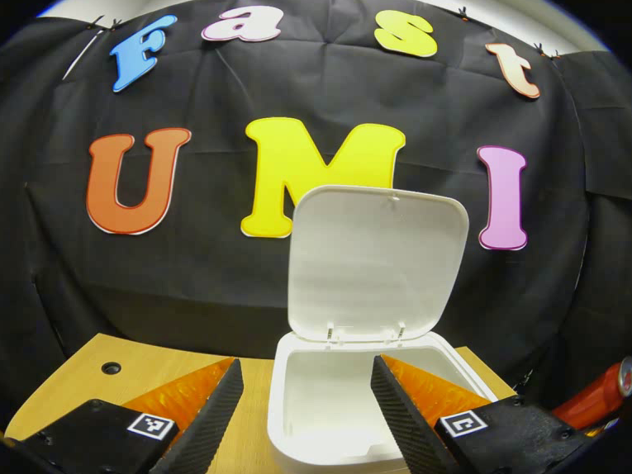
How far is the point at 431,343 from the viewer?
0.246 metres

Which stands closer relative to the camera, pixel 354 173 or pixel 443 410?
pixel 443 410

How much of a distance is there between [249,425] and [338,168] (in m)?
0.550

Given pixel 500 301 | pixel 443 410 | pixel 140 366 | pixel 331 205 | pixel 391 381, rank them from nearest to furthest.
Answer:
pixel 443 410 < pixel 391 381 < pixel 331 205 < pixel 140 366 < pixel 500 301

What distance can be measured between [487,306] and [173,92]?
3.183 feet

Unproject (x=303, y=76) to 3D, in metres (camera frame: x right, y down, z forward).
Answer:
(-0.026, -0.411, 0.492)

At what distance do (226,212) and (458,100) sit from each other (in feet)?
2.100

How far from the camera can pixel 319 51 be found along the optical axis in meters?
0.494

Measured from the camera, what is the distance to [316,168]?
0.498 metres

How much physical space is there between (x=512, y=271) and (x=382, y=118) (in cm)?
52.6

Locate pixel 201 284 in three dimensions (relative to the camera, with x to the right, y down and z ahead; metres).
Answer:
(-0.231, 0.107, 0.493)

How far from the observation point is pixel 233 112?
0.482 m

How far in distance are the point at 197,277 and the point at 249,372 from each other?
248 millimetres

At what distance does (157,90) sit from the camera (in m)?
0.458

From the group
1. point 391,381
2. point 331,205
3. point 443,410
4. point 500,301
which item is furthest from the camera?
point 500,301

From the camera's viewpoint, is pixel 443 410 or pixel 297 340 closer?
pixel 443 410

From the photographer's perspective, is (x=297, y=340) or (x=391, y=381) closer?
(x=391, y=381)

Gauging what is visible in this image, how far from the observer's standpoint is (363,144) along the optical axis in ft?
1.653

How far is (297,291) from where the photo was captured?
0.247 metres

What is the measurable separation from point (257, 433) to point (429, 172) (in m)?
0.645

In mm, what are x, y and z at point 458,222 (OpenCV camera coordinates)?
(137, -18, 229)

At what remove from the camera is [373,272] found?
0.796ft

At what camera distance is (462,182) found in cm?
51.9
